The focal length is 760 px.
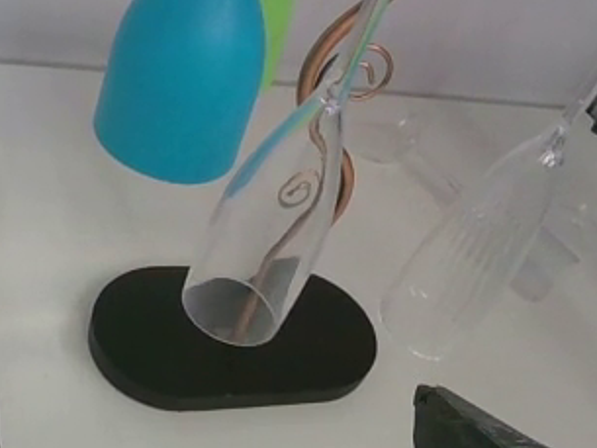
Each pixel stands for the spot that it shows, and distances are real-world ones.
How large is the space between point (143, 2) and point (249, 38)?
0.053 meters

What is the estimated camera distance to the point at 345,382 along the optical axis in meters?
0.548

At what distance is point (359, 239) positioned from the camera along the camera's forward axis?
2.327 feet

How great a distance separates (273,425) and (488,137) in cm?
54.9

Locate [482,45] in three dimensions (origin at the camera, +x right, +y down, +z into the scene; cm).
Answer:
(22.2, -21.5, 99.0)

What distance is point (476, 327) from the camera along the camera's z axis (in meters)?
0.669

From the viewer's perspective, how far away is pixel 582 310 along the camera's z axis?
744 millimetres

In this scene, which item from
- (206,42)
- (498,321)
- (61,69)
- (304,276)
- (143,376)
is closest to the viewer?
(206,42)

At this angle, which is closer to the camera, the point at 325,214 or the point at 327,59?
the point at 325,214

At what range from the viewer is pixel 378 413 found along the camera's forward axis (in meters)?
0.557

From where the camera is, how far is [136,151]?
1.264ft

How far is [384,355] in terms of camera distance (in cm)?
60.7

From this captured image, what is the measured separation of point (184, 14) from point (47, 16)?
1.487 ft

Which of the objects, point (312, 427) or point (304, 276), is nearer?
point (304, 276)

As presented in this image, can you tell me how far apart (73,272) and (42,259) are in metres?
0.026

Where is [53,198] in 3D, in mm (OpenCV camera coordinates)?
(-200, -21, 612)

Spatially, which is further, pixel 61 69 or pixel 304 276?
pixel 61 69

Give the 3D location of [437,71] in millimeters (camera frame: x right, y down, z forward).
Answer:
(169, -186, 991)

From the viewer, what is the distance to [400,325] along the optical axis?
638mm

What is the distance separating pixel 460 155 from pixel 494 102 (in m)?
0.208

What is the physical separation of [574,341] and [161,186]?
1.292 feet

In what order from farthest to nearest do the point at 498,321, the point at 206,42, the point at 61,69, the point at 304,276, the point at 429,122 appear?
1. the point at 429,122
2. the point at 61,69
3. the point at 498,321
4. the point at 304,276
5. the point at 206,42

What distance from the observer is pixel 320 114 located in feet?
1.103
